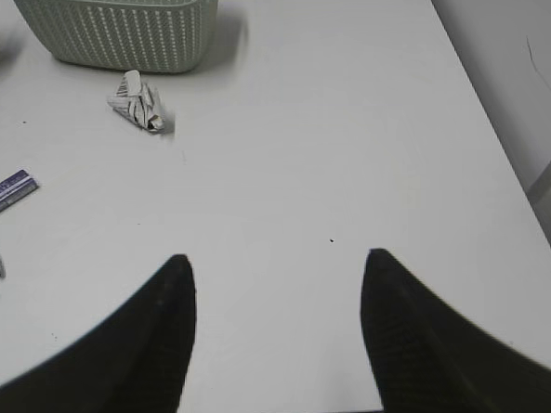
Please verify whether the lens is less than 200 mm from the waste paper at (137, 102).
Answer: Nope.
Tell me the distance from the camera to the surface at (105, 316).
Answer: 341 mm.
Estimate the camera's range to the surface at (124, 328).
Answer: 84 mm.
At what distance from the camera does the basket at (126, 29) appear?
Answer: 449 mm.
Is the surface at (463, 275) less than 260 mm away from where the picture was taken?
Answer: Nope.
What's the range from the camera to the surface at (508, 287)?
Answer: 360 mm.
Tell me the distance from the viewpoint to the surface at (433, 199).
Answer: 409 mm.
